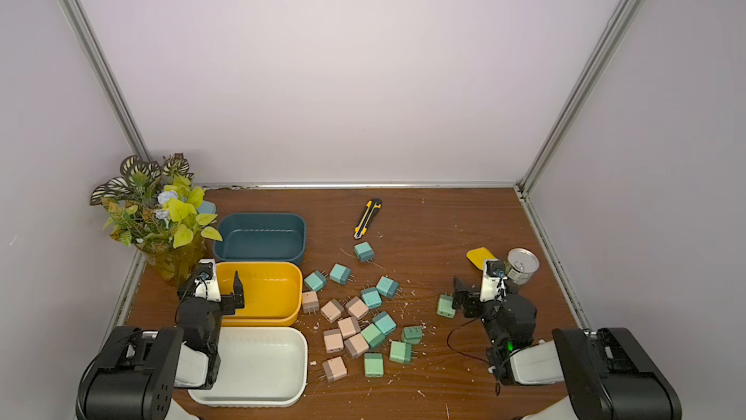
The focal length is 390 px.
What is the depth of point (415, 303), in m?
0.975
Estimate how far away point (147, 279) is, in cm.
103.9
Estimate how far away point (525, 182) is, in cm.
122.8
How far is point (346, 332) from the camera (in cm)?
90.0
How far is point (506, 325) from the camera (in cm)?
72.5
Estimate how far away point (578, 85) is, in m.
0.973
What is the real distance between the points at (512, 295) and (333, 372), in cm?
40.1
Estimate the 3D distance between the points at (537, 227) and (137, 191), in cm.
113.9
